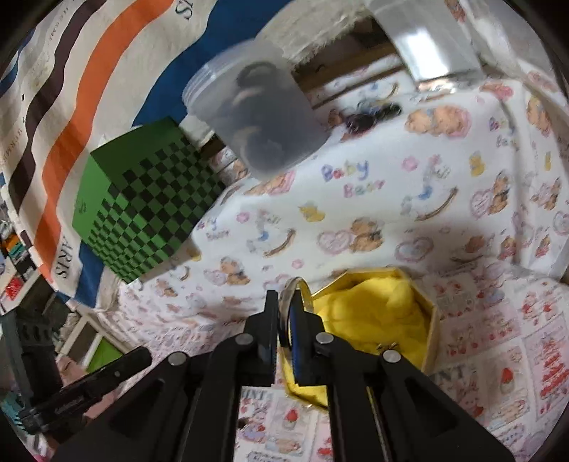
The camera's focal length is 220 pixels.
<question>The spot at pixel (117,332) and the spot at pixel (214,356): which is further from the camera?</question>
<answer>The spot at pixel (117,332).</answer>
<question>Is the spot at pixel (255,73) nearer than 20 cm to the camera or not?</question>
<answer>Yes.</answer>
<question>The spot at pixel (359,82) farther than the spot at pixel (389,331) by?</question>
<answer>3.1 cm.</answer>
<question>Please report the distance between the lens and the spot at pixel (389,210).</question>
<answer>13.7 cm.</answer>
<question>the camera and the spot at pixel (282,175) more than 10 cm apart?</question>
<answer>Yes.</answer>
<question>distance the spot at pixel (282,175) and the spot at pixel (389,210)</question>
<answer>8.1 cm.</answer>
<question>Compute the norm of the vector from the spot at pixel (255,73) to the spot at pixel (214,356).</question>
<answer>16.8 cm.</answer>
